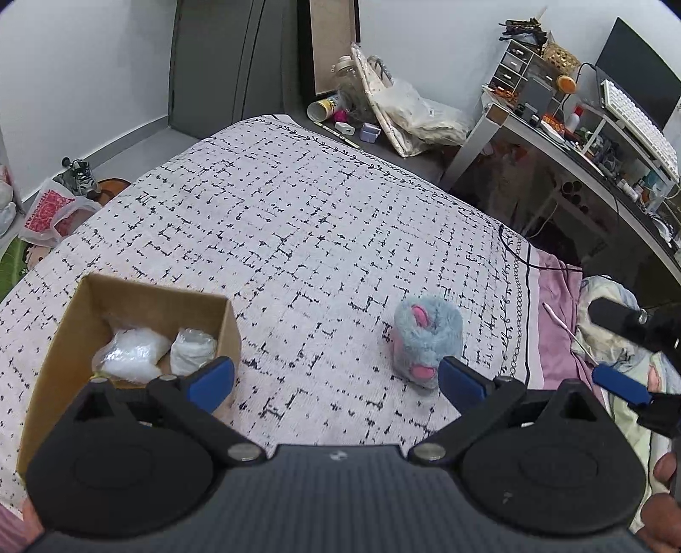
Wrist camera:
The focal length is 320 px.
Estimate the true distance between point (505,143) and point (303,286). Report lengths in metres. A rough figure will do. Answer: 0.83 m
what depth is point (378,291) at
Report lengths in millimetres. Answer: 407 mm
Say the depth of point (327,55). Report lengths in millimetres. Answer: 721 mm
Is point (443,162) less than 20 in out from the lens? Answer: No
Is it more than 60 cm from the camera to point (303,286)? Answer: No
